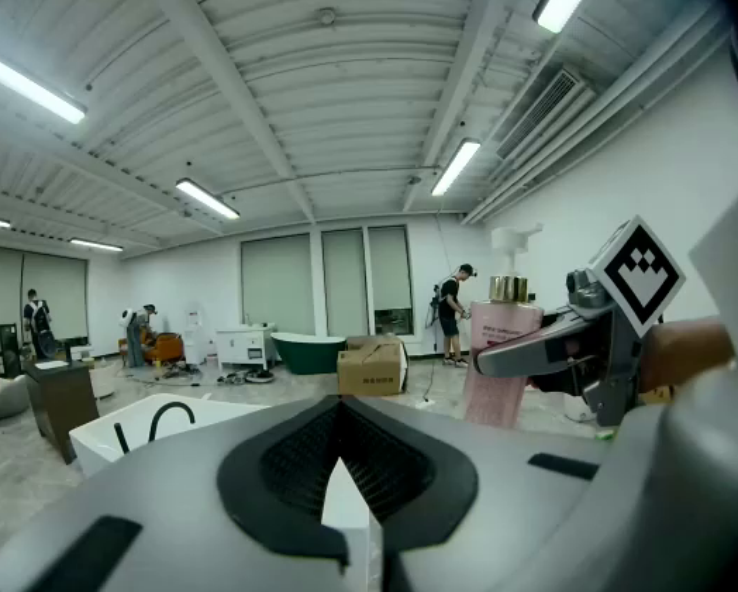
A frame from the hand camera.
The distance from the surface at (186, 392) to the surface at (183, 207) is 2.89 m.
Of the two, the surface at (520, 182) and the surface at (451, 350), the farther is the surface at (451, 350).
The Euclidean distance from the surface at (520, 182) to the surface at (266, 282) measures 4.64 m.
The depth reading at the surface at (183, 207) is 2.48 m.
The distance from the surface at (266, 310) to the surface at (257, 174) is 2.62 m.
